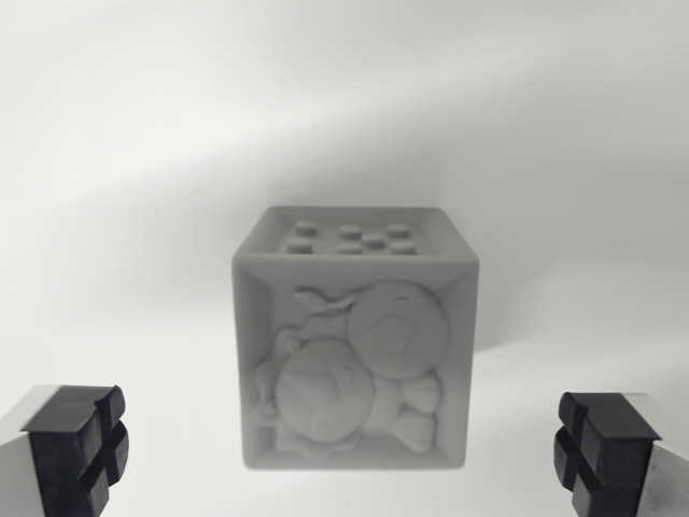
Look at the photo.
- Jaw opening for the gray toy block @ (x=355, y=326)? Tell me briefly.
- I'd estimate 5.4 cm.
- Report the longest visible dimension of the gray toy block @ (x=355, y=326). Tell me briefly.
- My estimate is 7.6 cm.
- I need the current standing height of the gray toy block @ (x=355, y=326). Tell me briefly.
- It stands 5.5 cm high.
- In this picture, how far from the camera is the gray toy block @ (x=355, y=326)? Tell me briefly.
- I'd estimate 12.5 cm.
